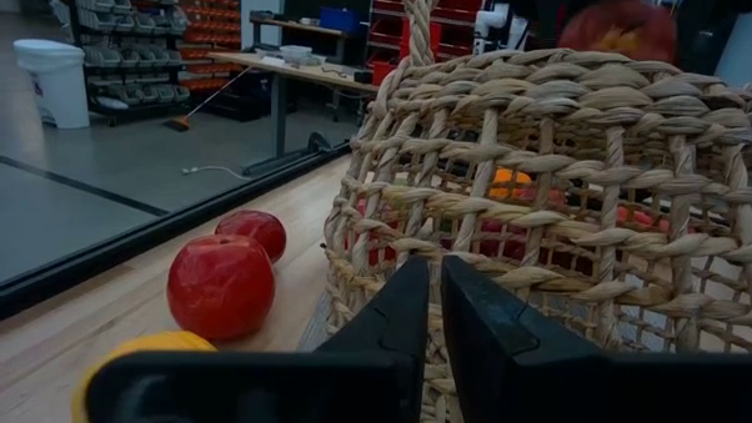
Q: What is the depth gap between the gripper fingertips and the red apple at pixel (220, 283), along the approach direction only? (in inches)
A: About 5.9 in
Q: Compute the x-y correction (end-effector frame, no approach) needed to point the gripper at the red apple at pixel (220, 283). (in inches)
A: 5.5 in left, then 3.7 in down
